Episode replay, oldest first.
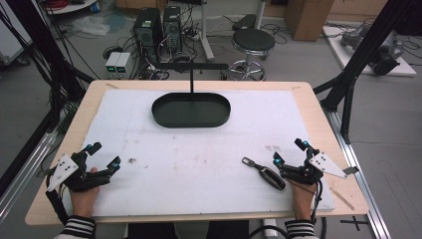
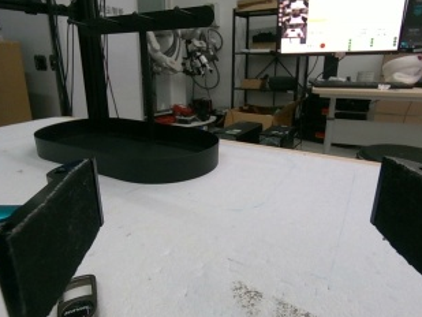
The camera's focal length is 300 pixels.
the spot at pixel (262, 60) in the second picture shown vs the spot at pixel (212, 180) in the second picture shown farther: The spot at pixel (262, 60) in the second picture shown
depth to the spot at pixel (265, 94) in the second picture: 3.1 m
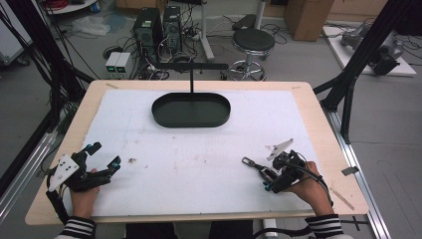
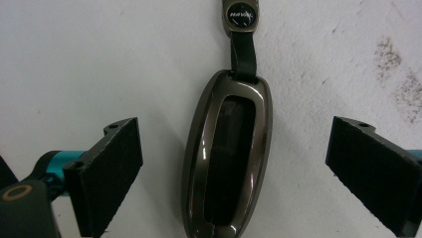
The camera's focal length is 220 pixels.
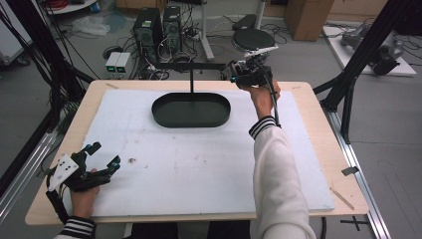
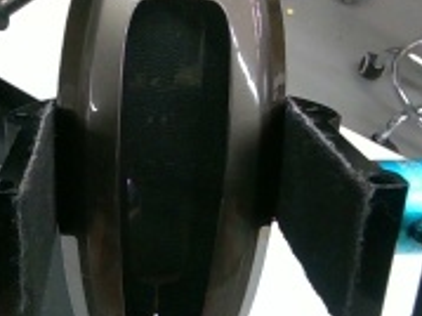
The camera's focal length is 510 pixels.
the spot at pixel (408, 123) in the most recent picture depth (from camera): 1.3 m
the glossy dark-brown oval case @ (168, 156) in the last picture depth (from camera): 0.1 m
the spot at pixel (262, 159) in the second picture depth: 0.4 m
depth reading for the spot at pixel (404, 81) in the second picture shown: 1.5 m
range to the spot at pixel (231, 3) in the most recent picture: 0.1 m
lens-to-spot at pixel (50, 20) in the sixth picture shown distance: 0.4 m
